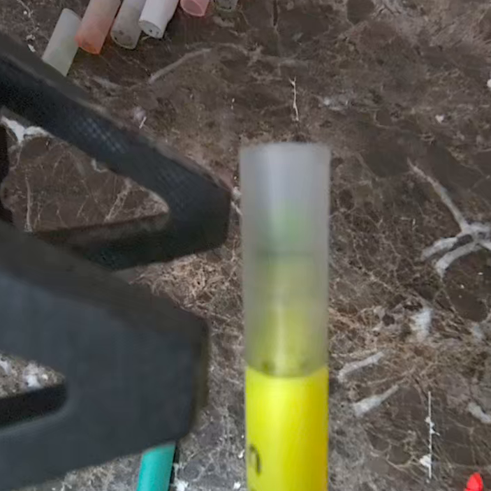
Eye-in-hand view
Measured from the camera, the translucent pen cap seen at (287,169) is 7 centimetres away.
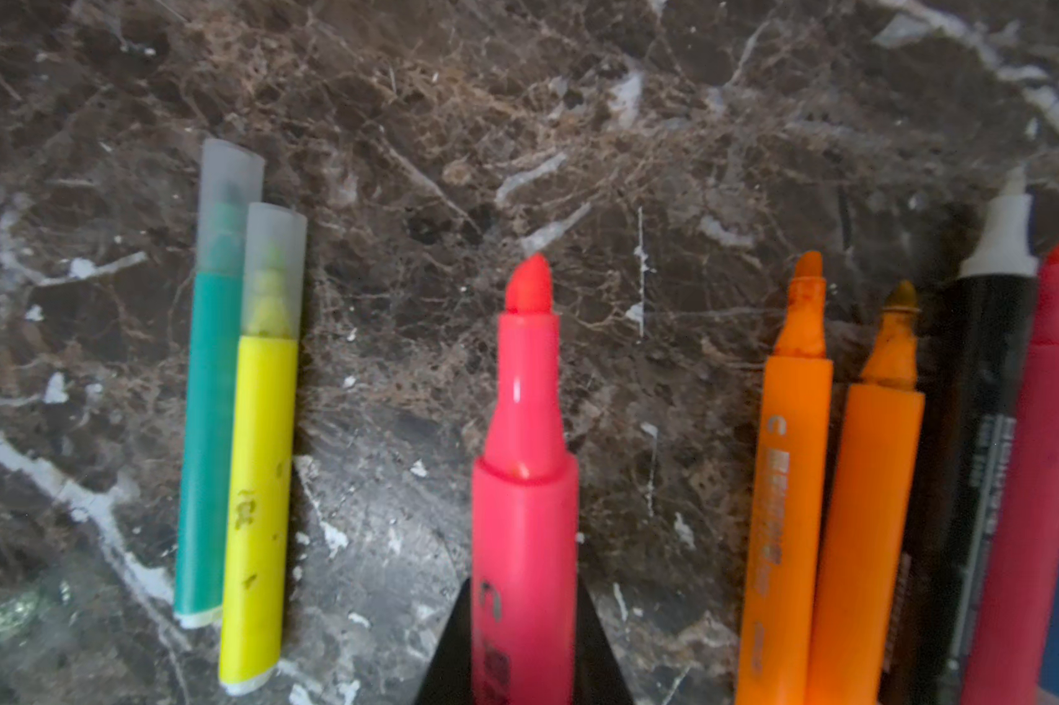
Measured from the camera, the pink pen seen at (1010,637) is 10 centimetres away.
